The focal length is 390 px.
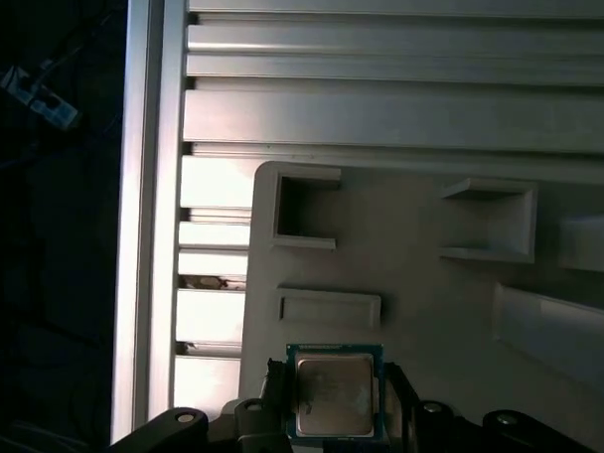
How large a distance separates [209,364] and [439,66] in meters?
0.225

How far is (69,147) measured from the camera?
108.1 centimetres

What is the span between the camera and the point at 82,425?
1.080m

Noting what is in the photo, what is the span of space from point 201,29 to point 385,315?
0.202 metres

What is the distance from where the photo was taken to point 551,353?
17.1 cm

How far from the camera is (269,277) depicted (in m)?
0.225

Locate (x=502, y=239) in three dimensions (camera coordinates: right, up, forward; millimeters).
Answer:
(106, -7, 206)

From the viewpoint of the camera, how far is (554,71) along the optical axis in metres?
0.229

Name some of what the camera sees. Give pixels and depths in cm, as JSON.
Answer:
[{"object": "grey parts tray", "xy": [415, 282], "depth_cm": 22.3}, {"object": "ribbed aluminium table", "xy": [384, 104], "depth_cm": 23.3}, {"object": "cpu", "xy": [332, 392], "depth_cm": 14.4}]

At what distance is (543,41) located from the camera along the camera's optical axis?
0.754 feet

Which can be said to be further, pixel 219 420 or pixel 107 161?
pixel 107 161

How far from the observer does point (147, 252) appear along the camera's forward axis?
9.30 inches

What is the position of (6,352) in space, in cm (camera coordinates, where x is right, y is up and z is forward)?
(-81.9, -34.8, 108.3)

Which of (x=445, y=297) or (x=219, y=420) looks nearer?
(x=219, y=420)

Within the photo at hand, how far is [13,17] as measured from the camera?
109.5cm

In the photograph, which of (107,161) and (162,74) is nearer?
(162,74)

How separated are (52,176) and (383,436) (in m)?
1.198

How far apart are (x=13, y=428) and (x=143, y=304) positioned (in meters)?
1.223
